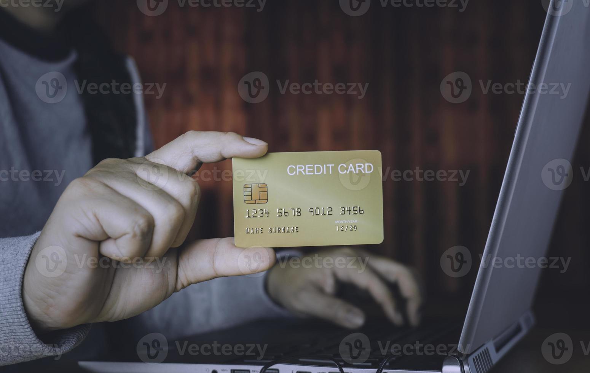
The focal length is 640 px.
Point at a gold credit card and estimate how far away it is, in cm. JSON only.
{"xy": [308, 199], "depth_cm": 36.6}
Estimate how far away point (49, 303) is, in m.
0.34
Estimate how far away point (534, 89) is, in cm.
30.9
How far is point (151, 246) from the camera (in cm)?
33.7
